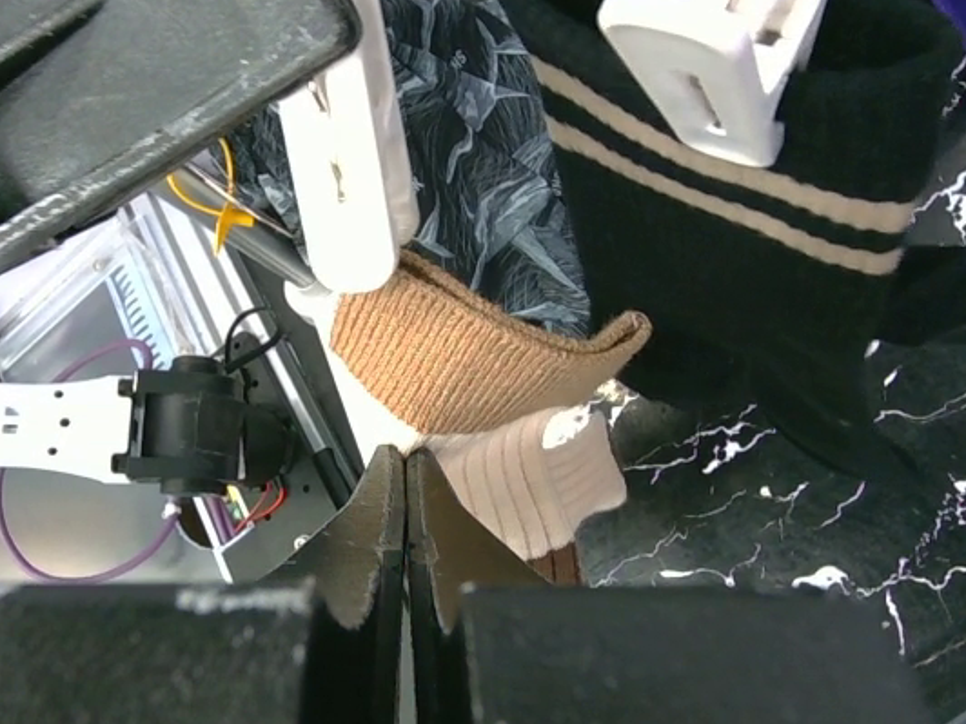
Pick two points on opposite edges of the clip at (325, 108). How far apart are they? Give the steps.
Actual size ≈ 1.8 cm
Endpoints: (281, 116), (397, 95)
Apparent size = √((397 - 281)² + (116 - 95)²) = 118 px
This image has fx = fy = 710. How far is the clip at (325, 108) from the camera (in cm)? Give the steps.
Depth = focal length × actual size / apparent size = 710 × 1.8 / 118 = 10.8 cm
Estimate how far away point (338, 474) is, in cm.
54.2
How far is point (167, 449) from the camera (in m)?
0.440
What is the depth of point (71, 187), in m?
0.110
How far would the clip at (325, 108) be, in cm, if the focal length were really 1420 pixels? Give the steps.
Depth = focal length × actual size / apparent size = 1420 × 1.8 / 118 = 21.7 cm
